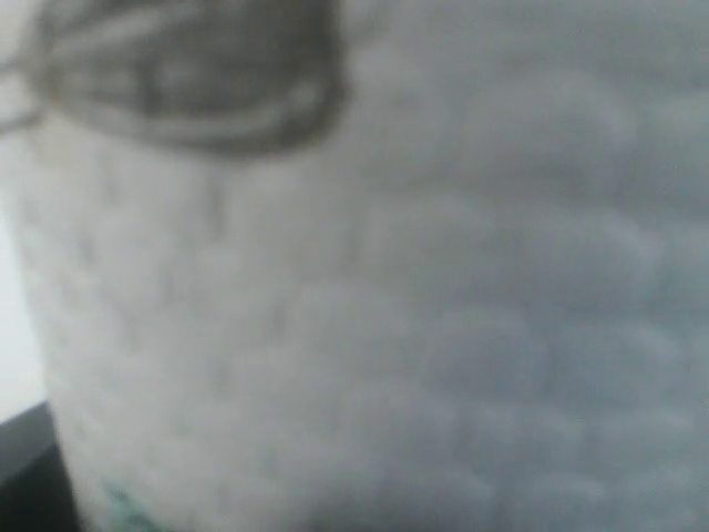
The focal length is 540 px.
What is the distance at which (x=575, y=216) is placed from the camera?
0.047 meters

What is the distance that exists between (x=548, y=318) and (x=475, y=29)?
2.6 cm

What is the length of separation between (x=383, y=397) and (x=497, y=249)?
0.017 meters

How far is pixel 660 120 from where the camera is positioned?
0.046 metres

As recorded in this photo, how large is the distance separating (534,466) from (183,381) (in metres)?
0.035

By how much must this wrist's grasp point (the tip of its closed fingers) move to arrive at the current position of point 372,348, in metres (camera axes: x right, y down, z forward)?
(0.000, -0.022, -0.070)

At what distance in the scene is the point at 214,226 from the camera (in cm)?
5.1

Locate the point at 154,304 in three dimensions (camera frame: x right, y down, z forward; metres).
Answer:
(-0.019, 0.006, 0.053)

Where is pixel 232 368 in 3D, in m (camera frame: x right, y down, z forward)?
(-0.011, 0.012, 0.052)

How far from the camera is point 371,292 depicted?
4.9 cm

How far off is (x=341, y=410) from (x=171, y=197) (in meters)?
0.025

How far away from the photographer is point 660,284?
0.049 m

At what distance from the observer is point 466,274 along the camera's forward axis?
0.048 meters

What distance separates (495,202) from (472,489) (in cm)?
2.7

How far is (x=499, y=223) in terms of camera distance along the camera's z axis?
4.7cm

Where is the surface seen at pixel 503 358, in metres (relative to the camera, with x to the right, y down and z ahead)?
(0.014, 0.011, 0.049)

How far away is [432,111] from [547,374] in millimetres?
26

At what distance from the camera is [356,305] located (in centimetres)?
4.9

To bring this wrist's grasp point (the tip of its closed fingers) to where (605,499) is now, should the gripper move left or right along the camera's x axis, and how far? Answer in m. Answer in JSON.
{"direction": "right", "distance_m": 0.023}

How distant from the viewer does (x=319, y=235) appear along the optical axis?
1.93 inches

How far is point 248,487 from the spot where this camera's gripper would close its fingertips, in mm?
67
